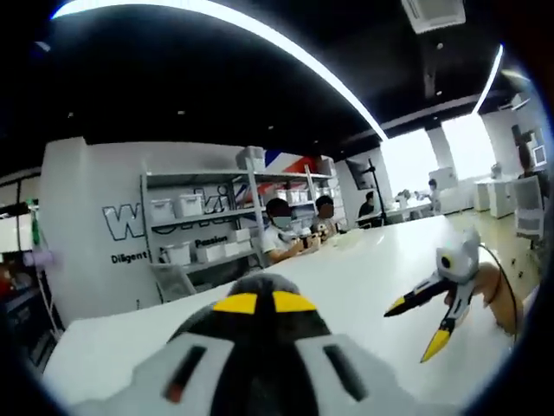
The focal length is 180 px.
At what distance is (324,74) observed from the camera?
1.777 meters

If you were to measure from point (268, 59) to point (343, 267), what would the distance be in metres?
2.399

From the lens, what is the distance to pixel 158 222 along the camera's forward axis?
5.457ft

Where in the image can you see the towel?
(260, 284)

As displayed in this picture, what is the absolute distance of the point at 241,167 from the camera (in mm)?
2957

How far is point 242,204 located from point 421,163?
16.904ft

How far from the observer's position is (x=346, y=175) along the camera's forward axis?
5559mm

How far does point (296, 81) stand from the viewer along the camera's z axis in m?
2.273

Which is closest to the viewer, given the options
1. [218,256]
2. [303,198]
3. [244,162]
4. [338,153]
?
[218,256]

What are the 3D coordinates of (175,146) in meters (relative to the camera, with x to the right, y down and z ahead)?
(-1.565, -1.003, 2.541)

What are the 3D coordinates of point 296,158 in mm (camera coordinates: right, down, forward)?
(689, -1378, 4899)

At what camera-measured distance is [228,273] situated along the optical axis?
2628 mm

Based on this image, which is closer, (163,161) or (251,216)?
(163,161)

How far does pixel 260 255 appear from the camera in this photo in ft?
5.073

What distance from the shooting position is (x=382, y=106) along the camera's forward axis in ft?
10.643

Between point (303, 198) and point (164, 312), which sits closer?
point (164, 312)

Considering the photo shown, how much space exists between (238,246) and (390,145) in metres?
5.377

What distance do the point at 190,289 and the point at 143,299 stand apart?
53.83 inches
